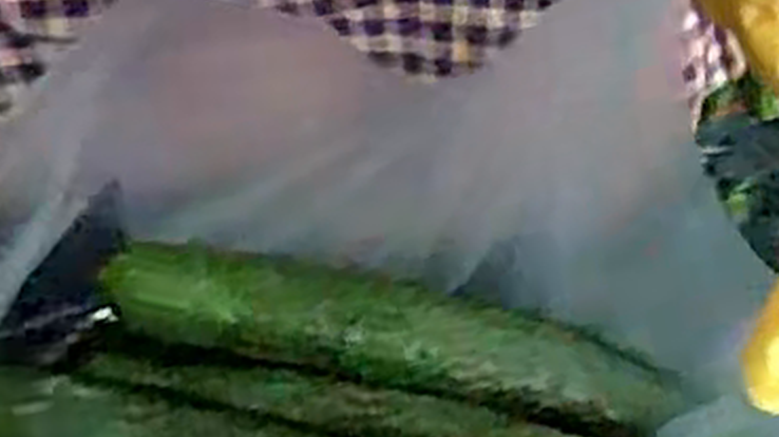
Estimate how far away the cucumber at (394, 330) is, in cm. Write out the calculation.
Edges: (101, 275), (684, 396)
Real span ≈ 24.6 cm
Span in the image = √((684 − 101)² + (396 − 275)²) = 595 px
Focal length ≈ 1310 px
Distance from the camera = focal length × real span ÷ span in the image = 1310 × 24.6 ÷ 595 = 54.2 cm
